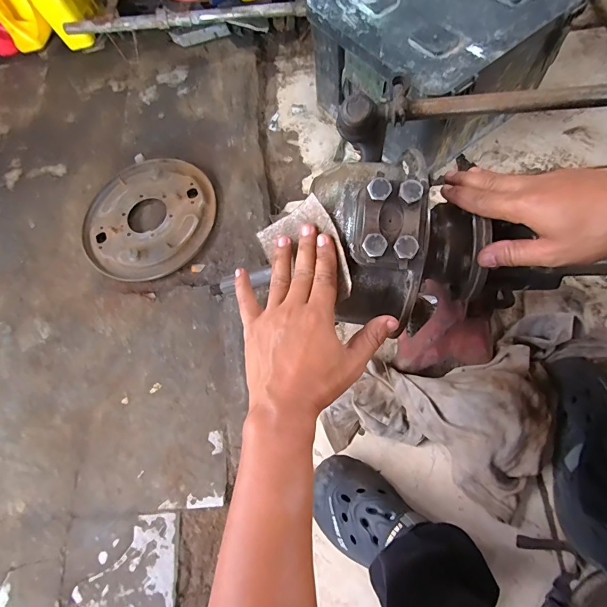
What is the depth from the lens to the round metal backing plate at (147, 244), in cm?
79.5
